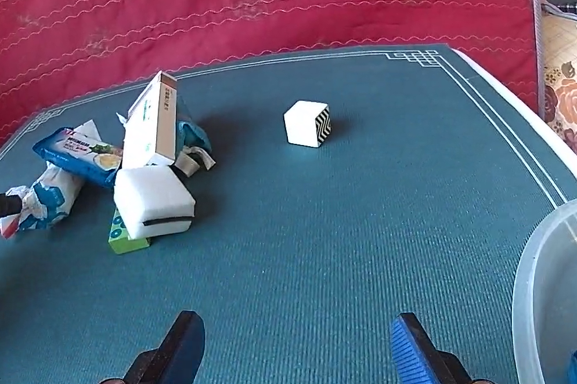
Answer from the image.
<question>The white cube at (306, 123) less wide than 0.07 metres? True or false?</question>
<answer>true</answer>
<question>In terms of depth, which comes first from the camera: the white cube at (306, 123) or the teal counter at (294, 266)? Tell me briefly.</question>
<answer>The teal counter is closest.</answer>
